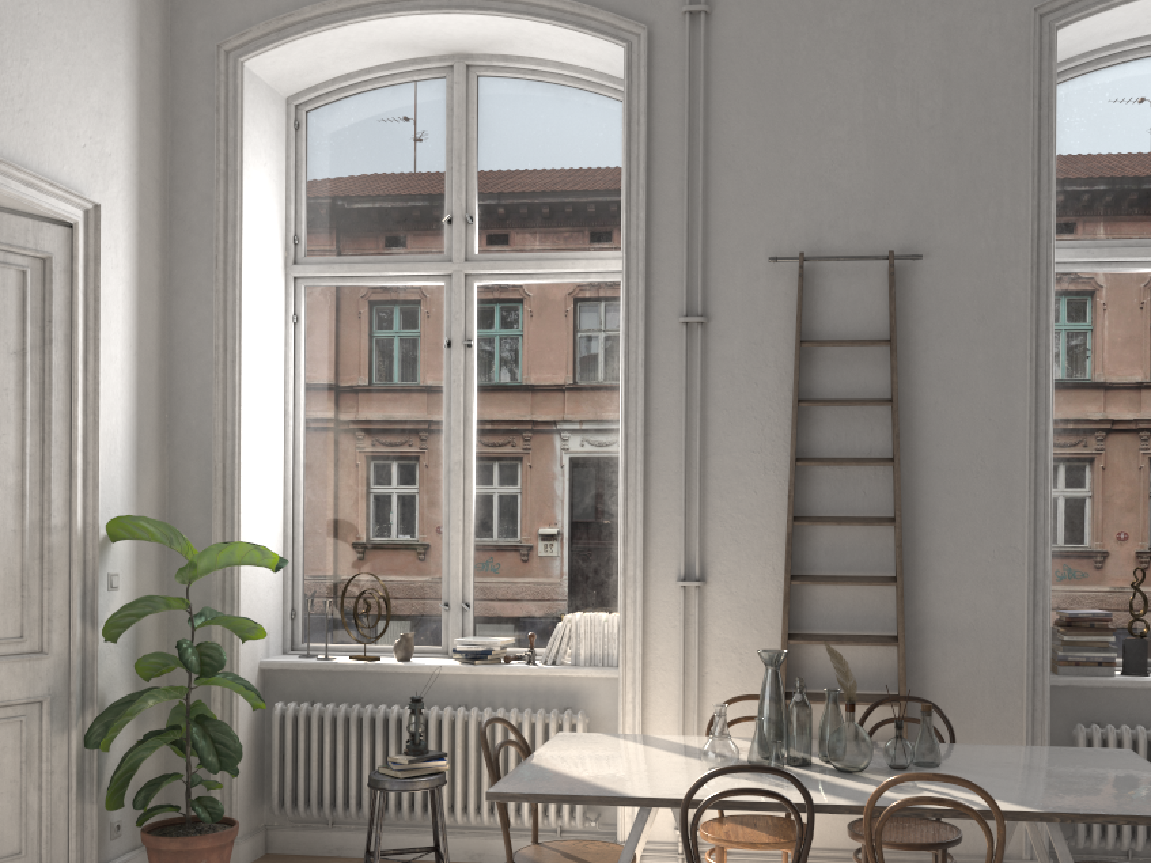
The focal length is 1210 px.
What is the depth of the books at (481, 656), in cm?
580.2
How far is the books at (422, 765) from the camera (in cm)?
527.6
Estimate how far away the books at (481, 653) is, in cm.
580.0
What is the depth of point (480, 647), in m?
5.78
